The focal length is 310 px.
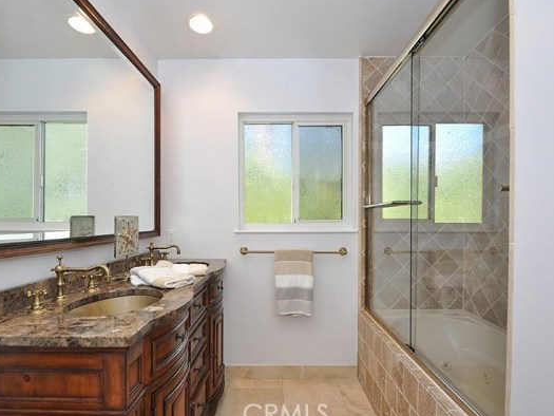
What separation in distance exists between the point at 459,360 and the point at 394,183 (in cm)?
108

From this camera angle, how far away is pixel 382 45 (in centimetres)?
231

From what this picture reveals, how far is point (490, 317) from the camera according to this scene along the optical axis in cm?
192

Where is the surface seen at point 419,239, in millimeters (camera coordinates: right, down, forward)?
(913, 200, 2082)

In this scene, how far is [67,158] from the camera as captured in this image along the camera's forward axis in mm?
1304

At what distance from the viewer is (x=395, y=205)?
84.5 inches

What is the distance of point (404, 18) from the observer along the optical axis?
2069 mm

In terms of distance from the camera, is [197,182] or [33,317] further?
[197,182]

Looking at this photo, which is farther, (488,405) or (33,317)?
(488,405)

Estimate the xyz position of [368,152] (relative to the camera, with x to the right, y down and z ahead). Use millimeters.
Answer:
(701, -429, 2454)

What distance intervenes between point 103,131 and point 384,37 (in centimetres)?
195

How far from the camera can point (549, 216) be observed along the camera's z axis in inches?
33.1

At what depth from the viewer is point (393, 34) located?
220 centimetres

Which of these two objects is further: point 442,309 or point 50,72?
point 442,309

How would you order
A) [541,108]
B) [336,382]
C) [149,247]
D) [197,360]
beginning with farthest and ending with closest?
1. [336,382]
2. [149,247]
3. [197,360]
4. [541,108]

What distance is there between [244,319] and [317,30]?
7.08 feet

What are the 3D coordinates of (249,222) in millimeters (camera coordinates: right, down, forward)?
(-229, 115, 2519)

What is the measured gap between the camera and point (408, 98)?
6.62 ft

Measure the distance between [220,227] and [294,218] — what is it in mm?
603

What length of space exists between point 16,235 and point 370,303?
220cm

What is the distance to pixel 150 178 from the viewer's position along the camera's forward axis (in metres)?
2.19

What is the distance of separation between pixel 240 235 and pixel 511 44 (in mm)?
1901

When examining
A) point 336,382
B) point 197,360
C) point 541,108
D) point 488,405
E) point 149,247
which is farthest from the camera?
point 336,382
